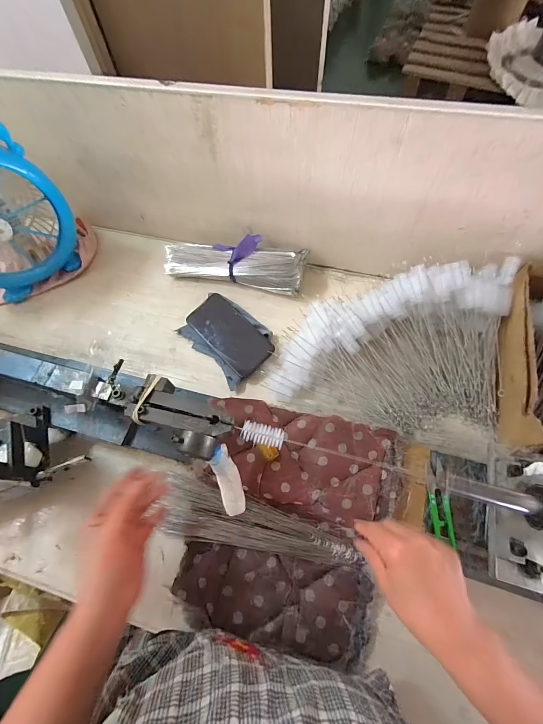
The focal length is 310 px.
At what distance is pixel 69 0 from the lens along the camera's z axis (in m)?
1.023

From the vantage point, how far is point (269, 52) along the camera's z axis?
0.961 m

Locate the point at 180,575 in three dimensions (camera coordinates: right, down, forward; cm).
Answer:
(-11.8, 27.6, 40.2)

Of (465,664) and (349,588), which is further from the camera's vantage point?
(349,588)

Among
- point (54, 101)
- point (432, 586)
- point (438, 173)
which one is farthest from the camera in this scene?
point (54, 101)

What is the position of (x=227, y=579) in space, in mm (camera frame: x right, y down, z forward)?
(-56, 275, 392)

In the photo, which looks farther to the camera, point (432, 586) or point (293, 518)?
point (293, 518)

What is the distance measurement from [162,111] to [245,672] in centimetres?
63.2

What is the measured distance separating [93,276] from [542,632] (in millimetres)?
878

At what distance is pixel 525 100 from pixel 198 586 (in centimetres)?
291.1

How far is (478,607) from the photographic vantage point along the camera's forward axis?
1.313 feet

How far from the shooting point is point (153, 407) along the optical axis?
0.342 metres

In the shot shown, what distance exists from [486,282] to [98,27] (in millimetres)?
1622

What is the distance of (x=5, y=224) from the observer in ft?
1.621

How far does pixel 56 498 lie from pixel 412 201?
689 millimetres

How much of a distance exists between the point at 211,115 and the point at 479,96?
2.355 metres

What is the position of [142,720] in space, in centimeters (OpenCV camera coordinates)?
(-8.7, 24.2, 20.9)

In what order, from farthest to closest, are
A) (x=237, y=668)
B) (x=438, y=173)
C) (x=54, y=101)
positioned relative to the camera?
(x=54, y=101)
(x=438, y=173)
(x=237, y=668)

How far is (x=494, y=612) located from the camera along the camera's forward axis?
1.275 feet

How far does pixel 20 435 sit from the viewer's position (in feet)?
1.261

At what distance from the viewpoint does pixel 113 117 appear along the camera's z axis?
1.482 feet

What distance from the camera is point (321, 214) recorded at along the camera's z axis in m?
0.510

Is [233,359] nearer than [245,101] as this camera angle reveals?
No
